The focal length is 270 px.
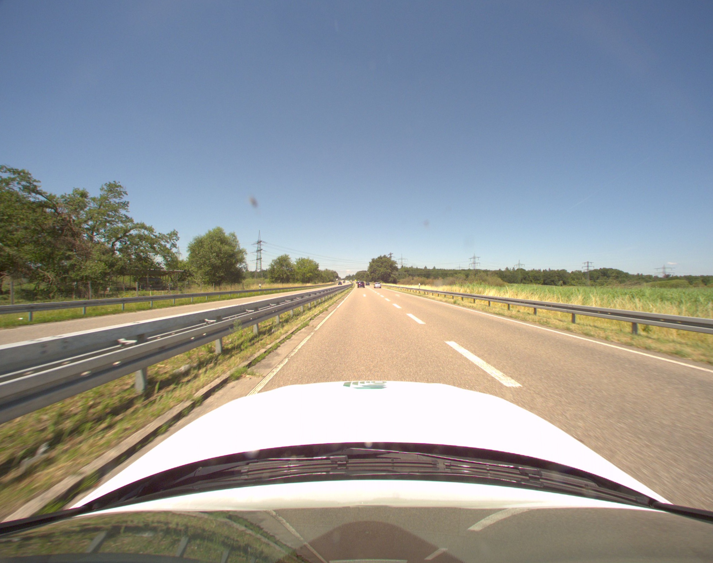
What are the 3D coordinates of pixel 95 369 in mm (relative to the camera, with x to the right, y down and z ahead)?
(-2774, 926, 2781)

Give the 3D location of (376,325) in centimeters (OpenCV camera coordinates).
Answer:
(53, 157, 920)

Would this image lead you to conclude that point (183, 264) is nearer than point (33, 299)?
No

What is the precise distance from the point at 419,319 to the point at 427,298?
1459 centimetres

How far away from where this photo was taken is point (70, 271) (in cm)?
2969

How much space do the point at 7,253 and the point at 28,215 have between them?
4.72 metres

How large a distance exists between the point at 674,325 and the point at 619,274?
5148 centimetres

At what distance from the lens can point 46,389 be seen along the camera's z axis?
234 cm

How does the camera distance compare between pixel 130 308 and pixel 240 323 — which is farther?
pixel 130 308

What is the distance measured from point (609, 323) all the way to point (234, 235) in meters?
51.0

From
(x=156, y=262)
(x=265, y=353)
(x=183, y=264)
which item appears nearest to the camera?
(x=265, y=353)

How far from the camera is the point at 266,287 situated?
41958mm

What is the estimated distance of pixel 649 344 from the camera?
5974 mm

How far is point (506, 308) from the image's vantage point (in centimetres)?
1384

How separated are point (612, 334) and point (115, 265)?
132 feet

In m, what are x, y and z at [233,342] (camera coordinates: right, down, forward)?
(-3.13, 1.50, 6.51)

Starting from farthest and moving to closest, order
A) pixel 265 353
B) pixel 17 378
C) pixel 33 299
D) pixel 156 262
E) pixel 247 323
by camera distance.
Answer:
pixel 156 262 → pixel 33 299 → pixel 247 323 → pixel 265 353 → pixel 17 378

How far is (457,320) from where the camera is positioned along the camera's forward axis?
10.4 meters

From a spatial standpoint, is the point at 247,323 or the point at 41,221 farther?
the point at 41,221

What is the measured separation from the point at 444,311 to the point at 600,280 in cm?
4910

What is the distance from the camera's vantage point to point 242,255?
4801 centimetres

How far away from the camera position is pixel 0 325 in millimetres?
9281

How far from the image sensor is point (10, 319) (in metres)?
10.9
